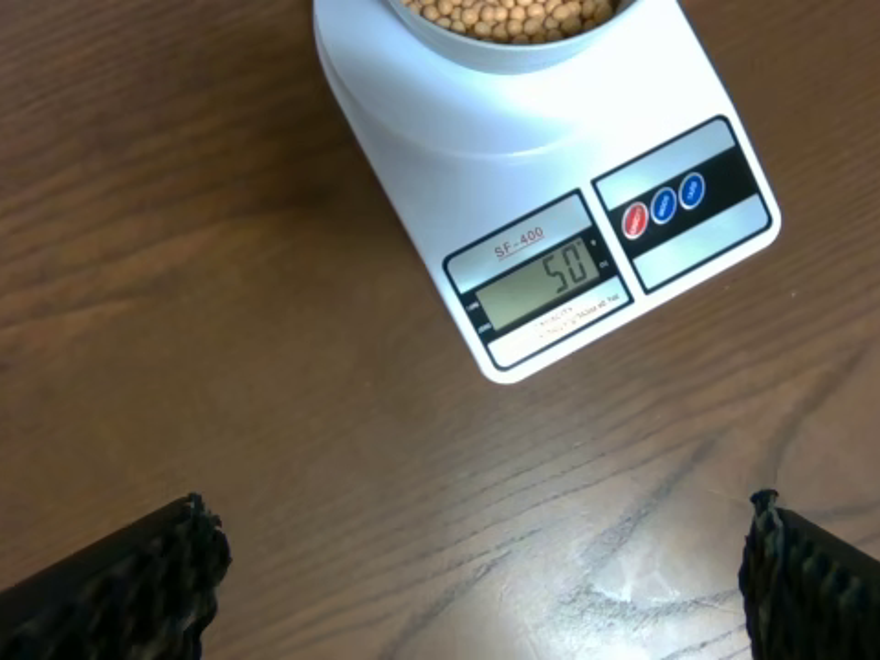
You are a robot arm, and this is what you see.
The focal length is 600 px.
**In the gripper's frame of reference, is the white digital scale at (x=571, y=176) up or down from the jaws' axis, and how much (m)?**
up 0.020 m

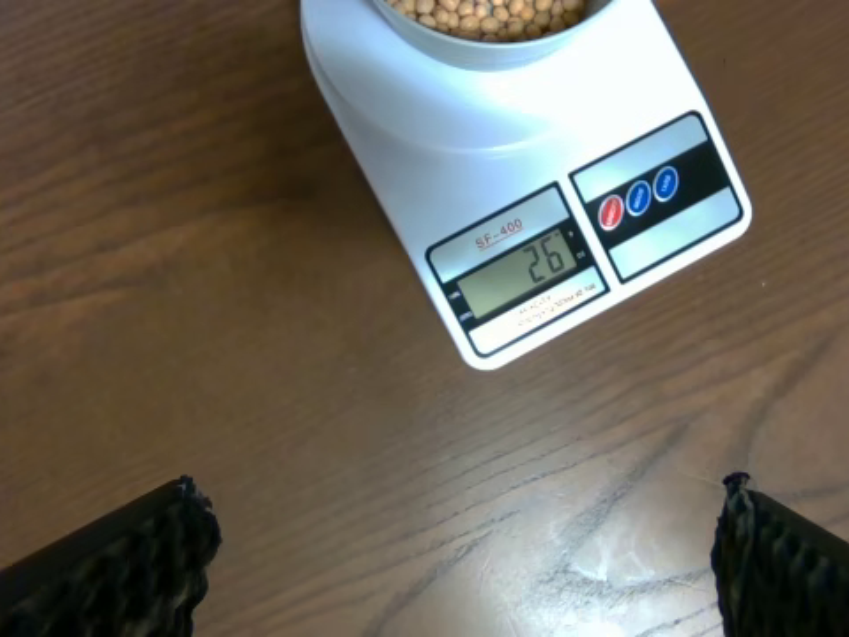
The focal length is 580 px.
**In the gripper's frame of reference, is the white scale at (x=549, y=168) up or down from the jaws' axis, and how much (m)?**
up 0.020 m

